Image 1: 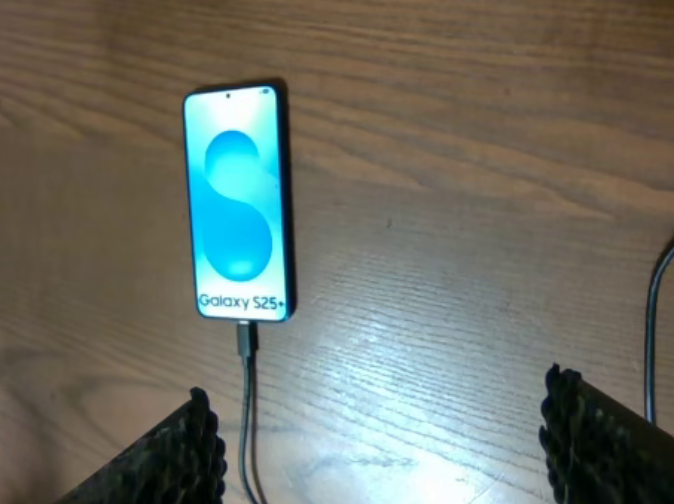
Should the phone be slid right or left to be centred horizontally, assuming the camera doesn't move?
right

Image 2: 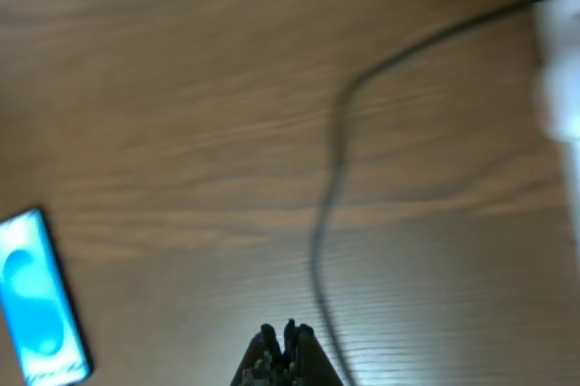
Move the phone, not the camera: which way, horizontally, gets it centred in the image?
right

